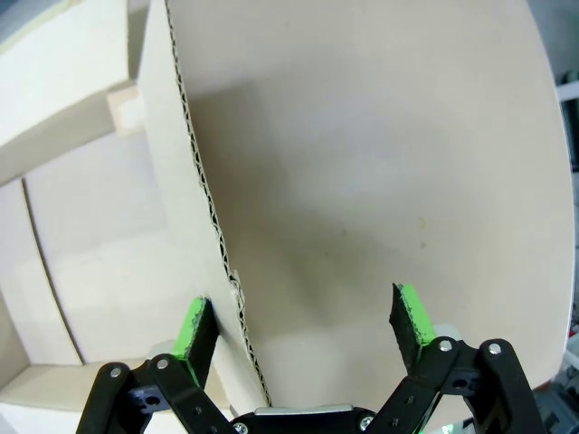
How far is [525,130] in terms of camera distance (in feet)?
0.957

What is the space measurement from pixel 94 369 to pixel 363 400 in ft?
1.060

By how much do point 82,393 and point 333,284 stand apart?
293 mm

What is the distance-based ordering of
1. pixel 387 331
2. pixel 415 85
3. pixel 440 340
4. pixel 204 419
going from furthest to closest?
pixel 387 331, pixel 415 85, pixel 440 340, pixel 204 419

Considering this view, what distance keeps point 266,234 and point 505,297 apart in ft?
0.928

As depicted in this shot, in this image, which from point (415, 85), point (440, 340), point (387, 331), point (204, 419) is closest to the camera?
point (204, 419)

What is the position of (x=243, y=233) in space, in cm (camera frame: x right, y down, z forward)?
(-4.4, 0.9, 31.3)

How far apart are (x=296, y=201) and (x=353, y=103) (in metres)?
0.107

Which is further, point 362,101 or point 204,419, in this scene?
point 362,101

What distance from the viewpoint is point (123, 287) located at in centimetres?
32.1

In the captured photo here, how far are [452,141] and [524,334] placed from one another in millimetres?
263

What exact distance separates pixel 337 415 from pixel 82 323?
1.218 feet

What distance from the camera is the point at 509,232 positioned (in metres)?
0.310

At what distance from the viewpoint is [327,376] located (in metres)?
0.338

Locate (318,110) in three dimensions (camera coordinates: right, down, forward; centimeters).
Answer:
(2.7, -10.5, 29.5)

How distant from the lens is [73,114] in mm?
207

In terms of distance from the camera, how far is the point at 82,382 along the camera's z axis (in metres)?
0.293

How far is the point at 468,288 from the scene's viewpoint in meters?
0.320

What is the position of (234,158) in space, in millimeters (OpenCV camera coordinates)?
(-52, -61, 303)

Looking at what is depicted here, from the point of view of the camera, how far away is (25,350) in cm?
34.1

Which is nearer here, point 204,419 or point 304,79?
point 204,419

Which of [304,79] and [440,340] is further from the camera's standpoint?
[304,79]

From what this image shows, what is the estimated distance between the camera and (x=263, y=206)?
309 mm
